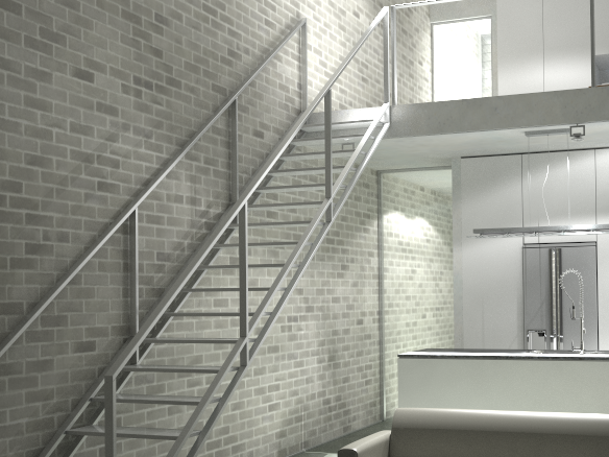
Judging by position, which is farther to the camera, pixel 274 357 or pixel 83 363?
pixel 274 357

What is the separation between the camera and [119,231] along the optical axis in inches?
251

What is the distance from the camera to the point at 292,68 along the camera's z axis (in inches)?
355

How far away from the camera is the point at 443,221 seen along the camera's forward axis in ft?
35.1

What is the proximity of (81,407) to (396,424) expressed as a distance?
2128 mm

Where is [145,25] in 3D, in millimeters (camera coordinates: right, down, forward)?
(-1133, -1448, 6782)

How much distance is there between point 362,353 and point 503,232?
2.65 m

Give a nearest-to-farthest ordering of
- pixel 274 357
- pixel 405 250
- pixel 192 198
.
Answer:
pixel 192 198, pixel 274 357, pixel 405 250

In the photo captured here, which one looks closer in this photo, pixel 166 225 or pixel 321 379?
pixel 166 225

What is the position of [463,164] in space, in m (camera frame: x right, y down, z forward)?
(1.73, -0.69, 9.99)

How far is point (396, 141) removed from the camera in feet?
29.5

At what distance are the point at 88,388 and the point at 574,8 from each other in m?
8.38

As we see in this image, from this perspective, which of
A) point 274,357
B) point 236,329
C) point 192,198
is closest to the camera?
point 192,198

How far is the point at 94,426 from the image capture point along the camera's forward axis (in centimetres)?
585

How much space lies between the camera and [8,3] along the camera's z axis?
552 cm

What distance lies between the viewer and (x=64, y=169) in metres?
5.89

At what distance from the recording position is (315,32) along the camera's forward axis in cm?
957

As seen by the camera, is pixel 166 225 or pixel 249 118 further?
pixel 249 118

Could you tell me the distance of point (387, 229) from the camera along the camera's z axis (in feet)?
36.1

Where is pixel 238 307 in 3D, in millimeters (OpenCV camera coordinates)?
(-557, 668, 7843)

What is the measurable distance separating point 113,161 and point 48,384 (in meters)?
1.58

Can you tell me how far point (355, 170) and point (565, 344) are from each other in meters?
3.12

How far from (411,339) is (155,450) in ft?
15.6
